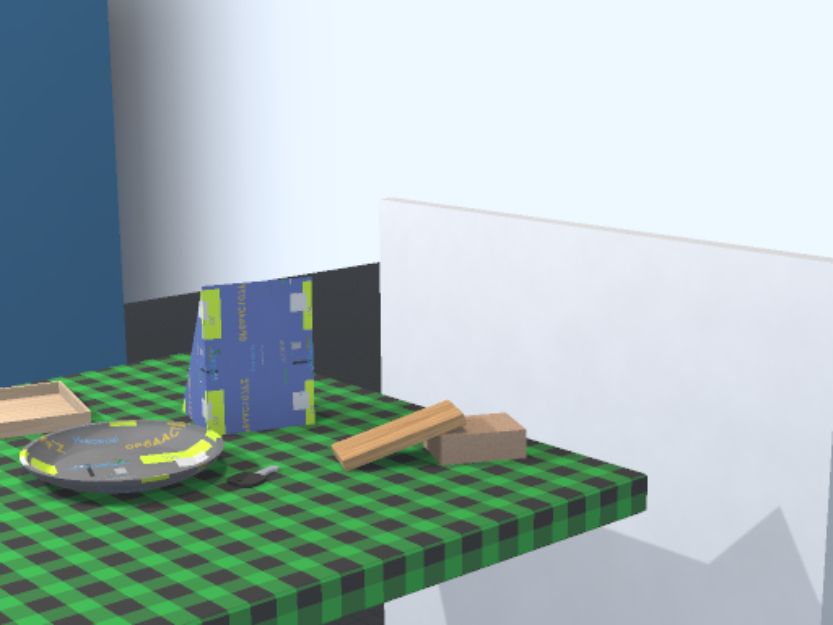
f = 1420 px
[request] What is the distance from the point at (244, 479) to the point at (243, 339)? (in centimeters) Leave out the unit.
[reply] 14.9
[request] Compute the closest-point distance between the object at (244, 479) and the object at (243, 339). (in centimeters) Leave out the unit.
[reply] 9.9
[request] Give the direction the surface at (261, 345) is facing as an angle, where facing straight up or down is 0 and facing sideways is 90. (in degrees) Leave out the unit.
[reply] 90
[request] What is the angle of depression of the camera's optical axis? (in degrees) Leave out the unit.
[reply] 12
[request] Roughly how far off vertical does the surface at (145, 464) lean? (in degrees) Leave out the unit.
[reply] 90
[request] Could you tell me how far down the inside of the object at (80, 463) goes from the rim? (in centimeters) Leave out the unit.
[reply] 1.5
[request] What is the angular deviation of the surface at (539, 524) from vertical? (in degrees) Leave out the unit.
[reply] 0
